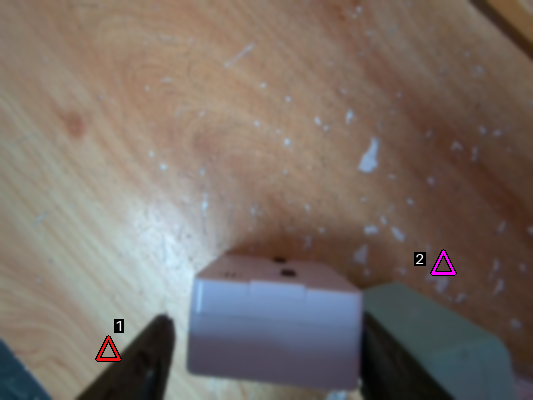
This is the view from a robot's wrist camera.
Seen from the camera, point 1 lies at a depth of 148 millimeters.
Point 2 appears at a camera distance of 144 millimeters.
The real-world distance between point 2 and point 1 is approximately 202 millimeters.
